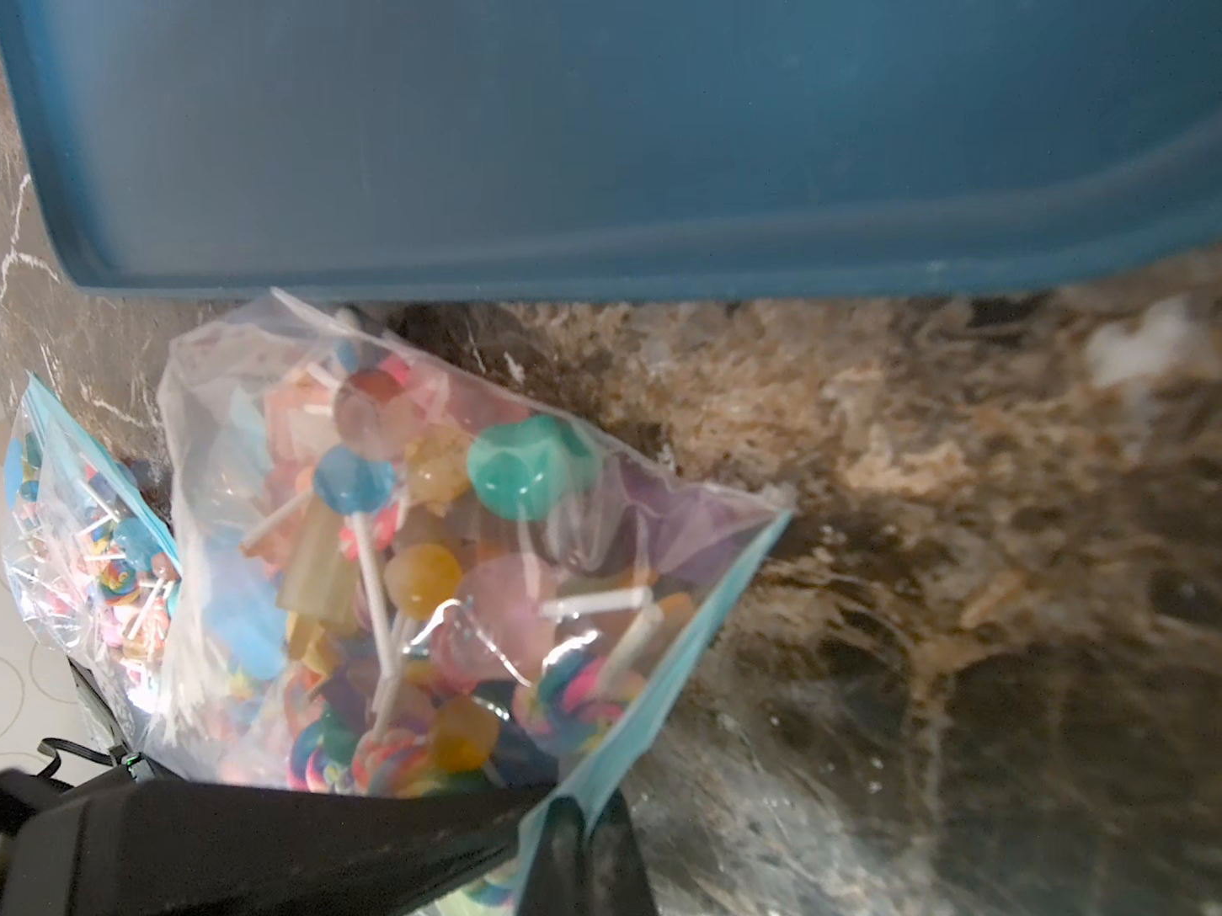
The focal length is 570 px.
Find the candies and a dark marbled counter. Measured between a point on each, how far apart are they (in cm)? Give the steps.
Candies: pixel (422, 577), depth ≈ 11.4 cm
Dark marbled counter: pixel (1005, 612), depth ≈ 7.3 cm
Difference in the image plane ≈ 8.7 cm
Depth difference = 11.4 − 7.3 = 4.1 cm
Distance = √(difference in the image plane² + depth difference²) = √(8.7² + 4.1²) = 9.6 cm
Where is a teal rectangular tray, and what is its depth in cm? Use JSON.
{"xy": [656, 131], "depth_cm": 8.1}
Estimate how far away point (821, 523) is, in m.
0.085
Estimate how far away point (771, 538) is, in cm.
8.8
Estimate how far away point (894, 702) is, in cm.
8.5
